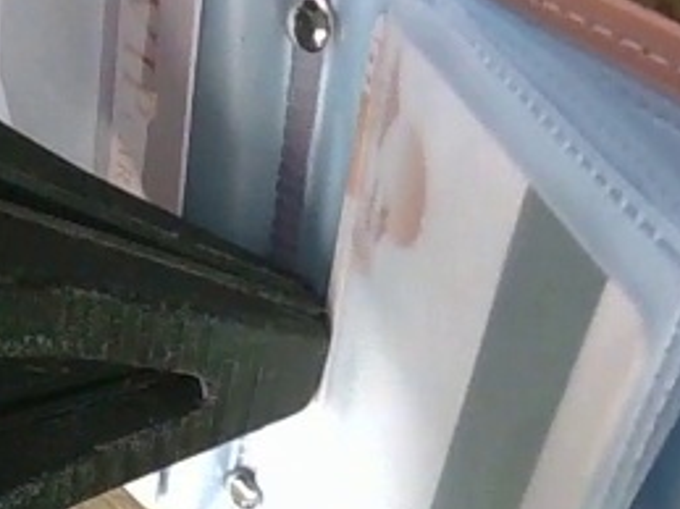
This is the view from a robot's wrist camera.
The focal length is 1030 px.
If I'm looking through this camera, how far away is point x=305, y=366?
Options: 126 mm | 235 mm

126 mm

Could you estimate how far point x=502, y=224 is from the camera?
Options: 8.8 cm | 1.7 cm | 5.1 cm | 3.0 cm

8.8 cm

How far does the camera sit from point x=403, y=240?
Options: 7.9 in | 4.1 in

4.1 in

